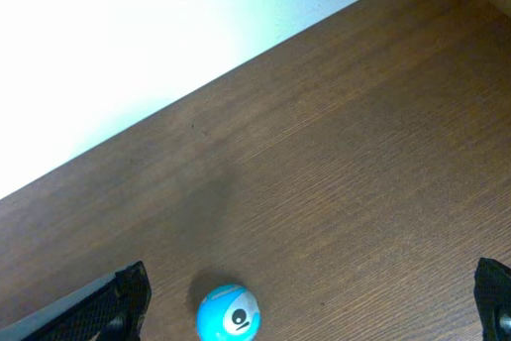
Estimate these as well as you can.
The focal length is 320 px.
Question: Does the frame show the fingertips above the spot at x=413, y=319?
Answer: Yes.

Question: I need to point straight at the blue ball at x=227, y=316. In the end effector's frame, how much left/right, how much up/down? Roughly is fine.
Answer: Go 67mm to the left and 170mm down.

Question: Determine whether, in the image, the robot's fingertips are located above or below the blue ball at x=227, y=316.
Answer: In the image, the robot's fingertips are above the blue ball at x=227, y=316.

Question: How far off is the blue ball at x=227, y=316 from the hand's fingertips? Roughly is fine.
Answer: Estimated at 222mm.

